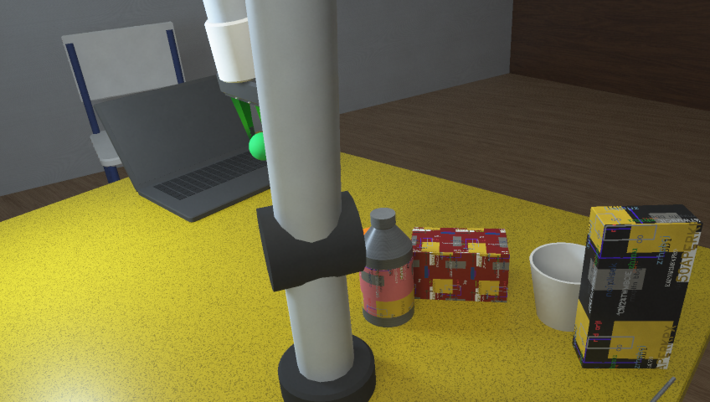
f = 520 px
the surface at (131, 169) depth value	107.4 cm
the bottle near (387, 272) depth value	60.6 cm
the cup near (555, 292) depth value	58.4 cm
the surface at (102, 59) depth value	205.5 cm
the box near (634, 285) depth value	50.5 cm
